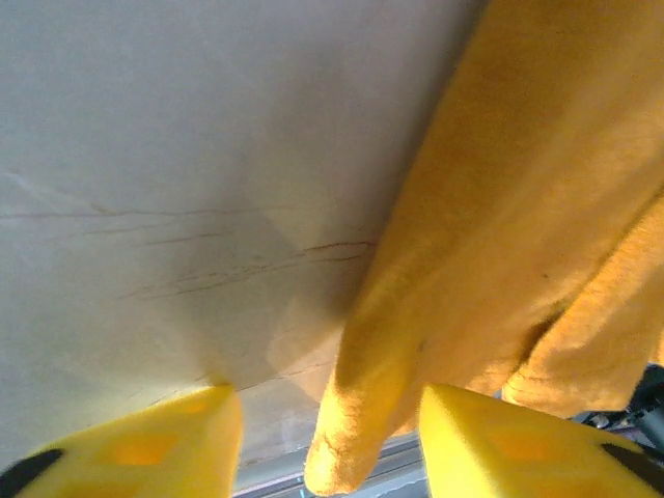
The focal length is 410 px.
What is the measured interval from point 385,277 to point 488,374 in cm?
7.3

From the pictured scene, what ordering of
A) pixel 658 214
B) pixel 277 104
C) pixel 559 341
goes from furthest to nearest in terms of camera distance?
1. pixel 559 341
2. pixel 658 214
3. pixel 277 104

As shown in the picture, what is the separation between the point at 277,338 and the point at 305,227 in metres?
0.030

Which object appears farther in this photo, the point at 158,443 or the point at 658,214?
the point at 658,214

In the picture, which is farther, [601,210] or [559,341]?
[559,341]

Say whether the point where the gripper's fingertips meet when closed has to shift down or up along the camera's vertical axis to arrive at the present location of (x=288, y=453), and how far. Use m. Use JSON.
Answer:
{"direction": "down", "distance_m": 0.034}

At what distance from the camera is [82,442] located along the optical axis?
65 millimetres

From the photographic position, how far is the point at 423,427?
0.091m

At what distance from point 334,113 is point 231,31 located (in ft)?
0.051

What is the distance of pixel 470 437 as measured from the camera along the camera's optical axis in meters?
0.066

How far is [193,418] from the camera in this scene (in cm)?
7.3

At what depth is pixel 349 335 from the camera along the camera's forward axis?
0.079m

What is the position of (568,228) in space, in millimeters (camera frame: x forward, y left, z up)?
(86, -51, 5)

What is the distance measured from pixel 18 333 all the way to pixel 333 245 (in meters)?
0.048

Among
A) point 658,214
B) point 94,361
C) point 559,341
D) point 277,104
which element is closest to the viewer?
point 277,104

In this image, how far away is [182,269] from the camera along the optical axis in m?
0.059

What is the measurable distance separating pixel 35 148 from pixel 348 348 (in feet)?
0.195

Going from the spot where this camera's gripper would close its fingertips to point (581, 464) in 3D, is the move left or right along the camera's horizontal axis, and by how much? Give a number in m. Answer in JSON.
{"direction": "right", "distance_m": 0.036}

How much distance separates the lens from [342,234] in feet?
0.221

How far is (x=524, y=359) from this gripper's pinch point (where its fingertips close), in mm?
69

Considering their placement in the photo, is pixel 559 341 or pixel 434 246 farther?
pixel 559 341

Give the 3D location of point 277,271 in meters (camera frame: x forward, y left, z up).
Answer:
(0.068, 0.008, -0.003)

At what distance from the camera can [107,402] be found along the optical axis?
76 mm

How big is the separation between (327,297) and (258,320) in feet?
0.045

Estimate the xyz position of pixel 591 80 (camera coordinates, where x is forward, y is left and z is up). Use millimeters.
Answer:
(55, -37, 23)

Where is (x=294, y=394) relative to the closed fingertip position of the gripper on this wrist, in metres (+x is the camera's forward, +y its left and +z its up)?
(0.011, 0.009, -0.002)

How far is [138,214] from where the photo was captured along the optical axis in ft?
0.164
